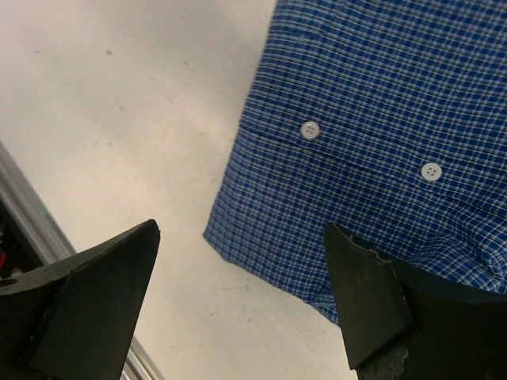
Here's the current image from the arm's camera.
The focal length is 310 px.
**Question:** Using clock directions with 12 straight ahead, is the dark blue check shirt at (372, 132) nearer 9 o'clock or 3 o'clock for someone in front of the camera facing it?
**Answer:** 9 o'clock

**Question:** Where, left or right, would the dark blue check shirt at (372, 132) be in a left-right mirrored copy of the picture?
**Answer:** left

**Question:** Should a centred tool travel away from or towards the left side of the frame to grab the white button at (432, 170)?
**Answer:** away from

